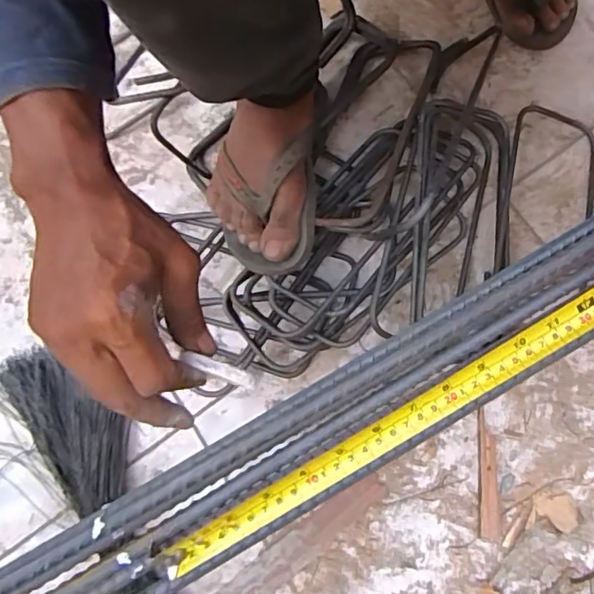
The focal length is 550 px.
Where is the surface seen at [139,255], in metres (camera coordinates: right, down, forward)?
(-0.075, -0.024, 0.309)

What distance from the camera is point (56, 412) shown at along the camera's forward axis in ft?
1.96

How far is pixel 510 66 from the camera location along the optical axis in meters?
0.59

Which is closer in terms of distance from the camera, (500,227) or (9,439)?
(500,227)

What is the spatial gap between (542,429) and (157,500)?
0.35 metres

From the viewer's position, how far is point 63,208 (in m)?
0.32

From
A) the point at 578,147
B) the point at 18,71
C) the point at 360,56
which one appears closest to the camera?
the point at 18,71

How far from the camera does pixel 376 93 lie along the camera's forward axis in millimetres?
617

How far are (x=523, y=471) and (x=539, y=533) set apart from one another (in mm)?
55

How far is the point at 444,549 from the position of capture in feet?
1.67

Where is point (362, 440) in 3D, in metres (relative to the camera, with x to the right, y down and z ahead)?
(0.046, 0.087, 0.343)

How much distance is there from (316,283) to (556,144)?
30.9 centimetres

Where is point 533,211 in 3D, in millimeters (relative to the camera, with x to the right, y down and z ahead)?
(260, -95, 548)

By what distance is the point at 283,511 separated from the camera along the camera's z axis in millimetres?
354

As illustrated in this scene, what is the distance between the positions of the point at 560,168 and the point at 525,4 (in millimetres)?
188

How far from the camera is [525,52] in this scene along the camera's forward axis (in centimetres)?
58.3

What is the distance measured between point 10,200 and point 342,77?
15.65 inches

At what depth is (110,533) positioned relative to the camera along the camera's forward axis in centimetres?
37.3

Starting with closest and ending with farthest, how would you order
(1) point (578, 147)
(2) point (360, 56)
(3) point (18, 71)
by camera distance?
(3) point (18, 71) → (1) point (578, 147) → (2) point (360, 56)

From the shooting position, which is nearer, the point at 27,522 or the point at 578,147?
the point at 578,147

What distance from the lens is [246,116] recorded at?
53.7cm

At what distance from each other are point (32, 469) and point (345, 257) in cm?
36.4
